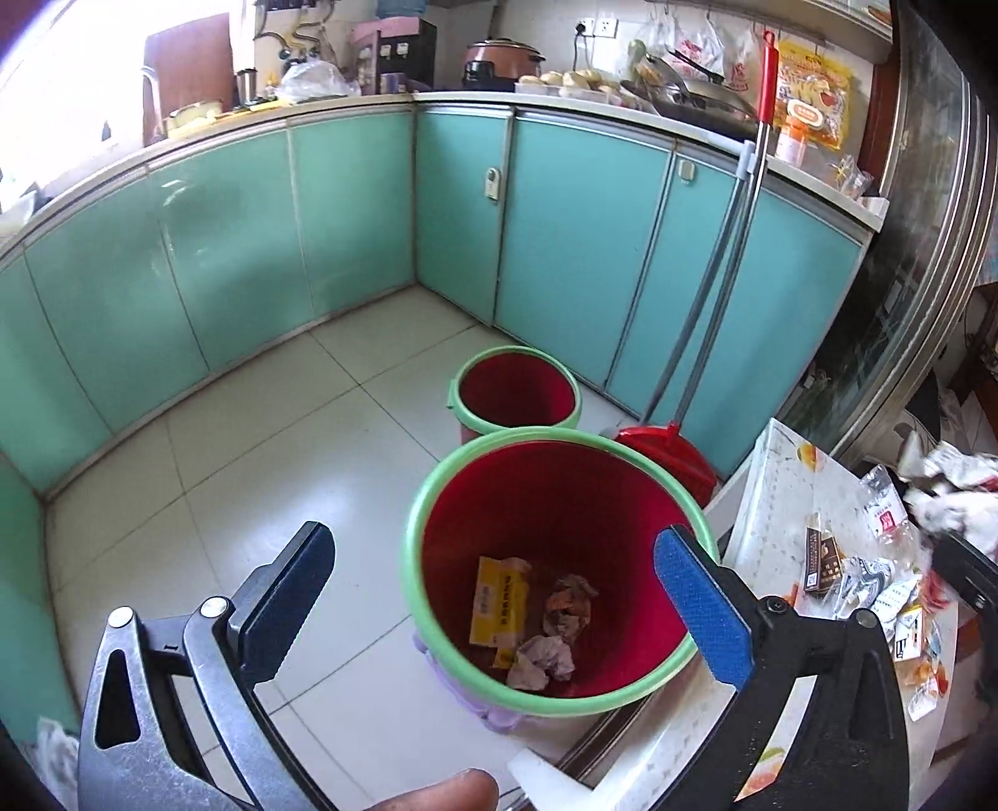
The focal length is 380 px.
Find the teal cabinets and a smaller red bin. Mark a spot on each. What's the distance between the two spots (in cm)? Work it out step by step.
Teal cabinets: pixel (579, 249), depth ≈ 85.8 cm
Smaller red bin: pixel (517, 392), depth ≈ 84.9 cm
Gap in the image plane ≈ 38.6 cm
Depth gap = 85.8 - 84.9 = 0.9 cm
Total distance = √(gap in the image plane² + depth gap²) = √(38.6² + 0.9²) = 38.6 cm
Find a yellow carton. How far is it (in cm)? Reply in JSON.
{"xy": [499, 599], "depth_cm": 42.0}
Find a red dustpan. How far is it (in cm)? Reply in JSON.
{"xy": [671, 458], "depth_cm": 74.5}
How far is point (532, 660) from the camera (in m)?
0.348
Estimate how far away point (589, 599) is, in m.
0.422
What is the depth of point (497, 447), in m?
0.325
